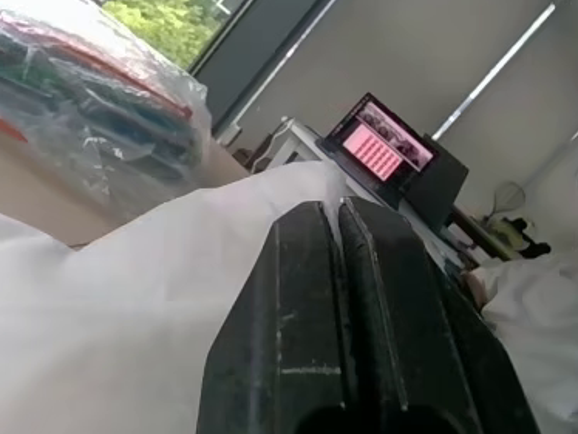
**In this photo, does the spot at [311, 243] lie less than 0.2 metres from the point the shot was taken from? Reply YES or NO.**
YES

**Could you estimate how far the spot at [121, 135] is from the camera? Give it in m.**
Somewhere near 0.441 metres.

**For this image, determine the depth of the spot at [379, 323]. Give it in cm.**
Looks like 6.6 centimetres.

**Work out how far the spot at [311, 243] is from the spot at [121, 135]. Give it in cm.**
About 38.9 centimetres.

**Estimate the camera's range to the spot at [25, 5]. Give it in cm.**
About 46.2 centimetres from the camera.

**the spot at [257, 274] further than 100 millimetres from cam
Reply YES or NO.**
NO

